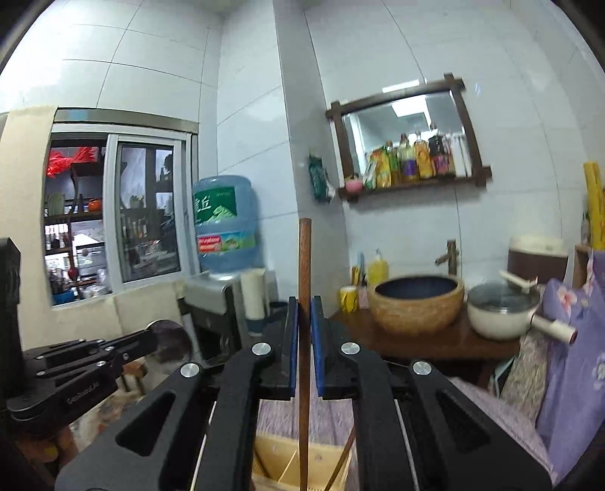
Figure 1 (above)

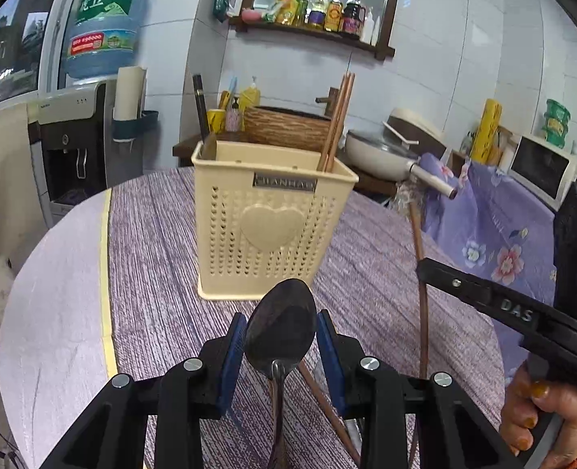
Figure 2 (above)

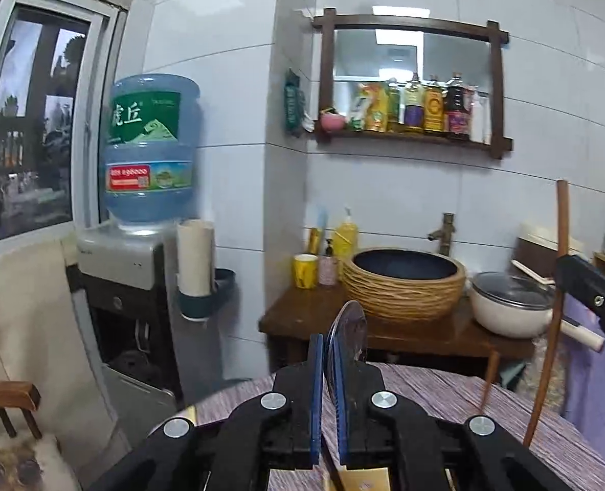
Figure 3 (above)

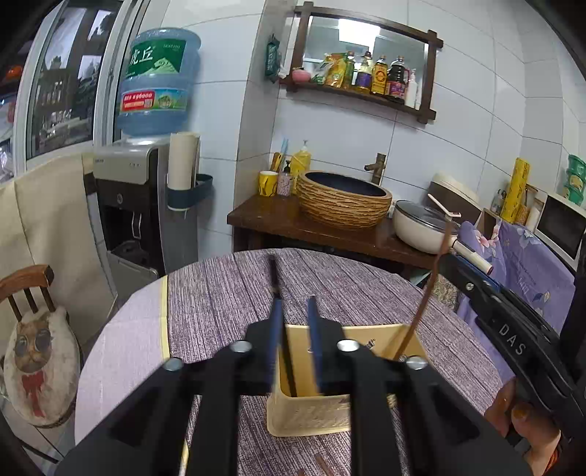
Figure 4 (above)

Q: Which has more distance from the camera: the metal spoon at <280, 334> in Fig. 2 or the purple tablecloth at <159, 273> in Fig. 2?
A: Probably the purple tablecloth.
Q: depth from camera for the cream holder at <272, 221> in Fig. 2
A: About 21.5 centimeters.
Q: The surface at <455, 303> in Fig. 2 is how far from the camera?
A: About 33.6 centimeters.
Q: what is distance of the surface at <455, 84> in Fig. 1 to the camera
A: Roughly 73.4 centimeters from the viewpoint.
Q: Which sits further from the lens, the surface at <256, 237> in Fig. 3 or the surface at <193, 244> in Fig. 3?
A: That's the surface at <256, 237> in Fig. 3.
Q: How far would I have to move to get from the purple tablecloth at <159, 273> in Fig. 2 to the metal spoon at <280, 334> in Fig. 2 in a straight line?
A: It comes to 22.9 centimeters.
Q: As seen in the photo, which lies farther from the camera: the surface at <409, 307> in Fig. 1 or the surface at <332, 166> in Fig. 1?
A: Farther: the surface at <332, 166> in Fig. 1
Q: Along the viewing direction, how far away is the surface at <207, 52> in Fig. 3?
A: 79.6 centimeters, roughly.
